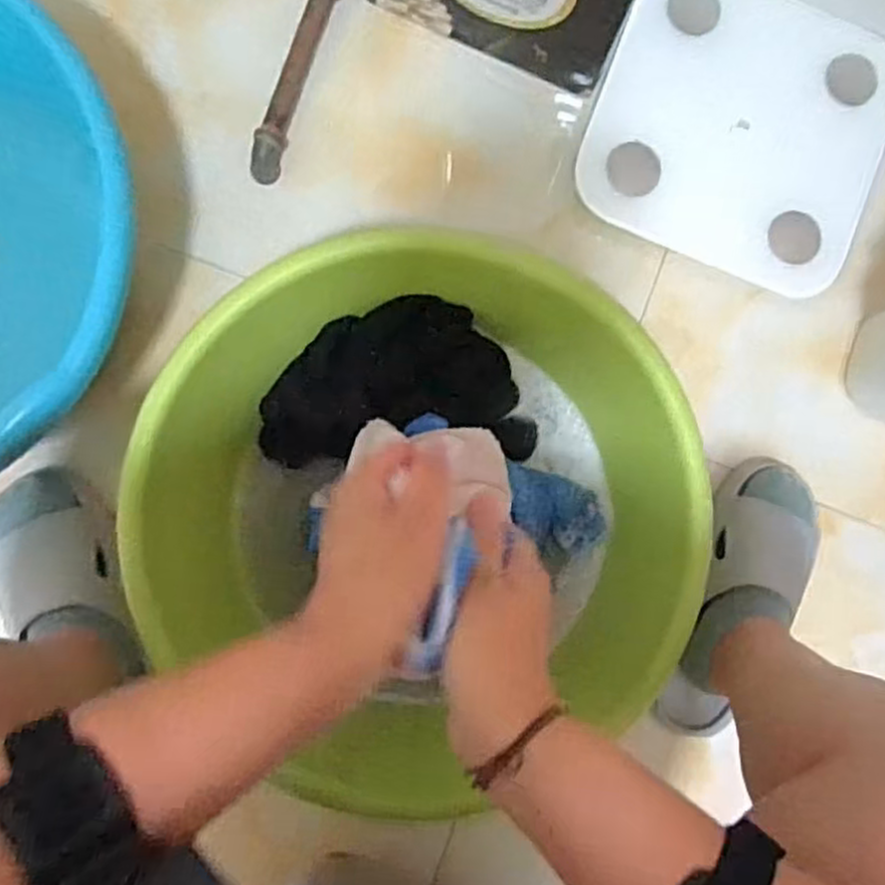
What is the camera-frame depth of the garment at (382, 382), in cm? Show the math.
Edge pixels: (257, 434), (535, 425)
True span across the line of sight ≈ 25.9 cm
Span in pixels = sqrt((535 - 257)^2 + (434 - 425)^2) = 278 px
Focal length ≈ 750 px
Distance from the camera = focal length * true span / span in pixels = 750 * 25.9 / 278 = 69.9 cm
